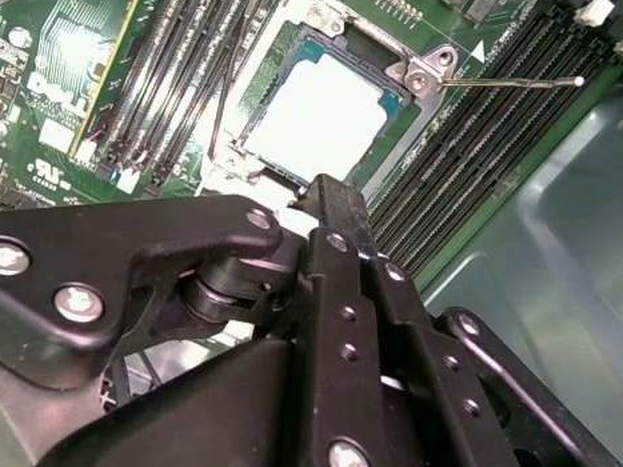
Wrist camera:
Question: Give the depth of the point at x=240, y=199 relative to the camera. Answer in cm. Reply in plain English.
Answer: It's 12.2 cm away.

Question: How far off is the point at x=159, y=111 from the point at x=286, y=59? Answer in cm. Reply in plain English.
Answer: Roughly 5.8 cm in a straight line.

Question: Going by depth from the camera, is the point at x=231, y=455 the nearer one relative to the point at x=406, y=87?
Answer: Yes.

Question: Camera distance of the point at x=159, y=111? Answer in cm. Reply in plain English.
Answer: Roughly 22.1 cm.

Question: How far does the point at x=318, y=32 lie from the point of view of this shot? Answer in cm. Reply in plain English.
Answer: The depth is 20.4 cm.

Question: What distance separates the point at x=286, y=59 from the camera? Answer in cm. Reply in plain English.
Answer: The depth is 21.0 cm.

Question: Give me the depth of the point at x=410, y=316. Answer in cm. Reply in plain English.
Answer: 11.4 cm, roughly.

